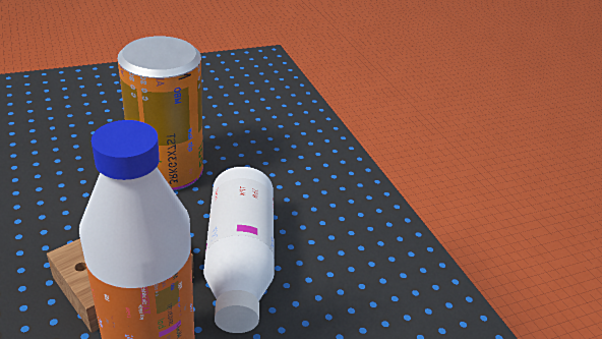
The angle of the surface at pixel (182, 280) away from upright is 0°.
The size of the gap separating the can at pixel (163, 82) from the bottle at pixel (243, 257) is 3.7 centimeters.
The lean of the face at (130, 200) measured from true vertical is 23°.
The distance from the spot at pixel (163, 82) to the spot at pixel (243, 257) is 15.1 centimeters.
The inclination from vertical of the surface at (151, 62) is 90°.
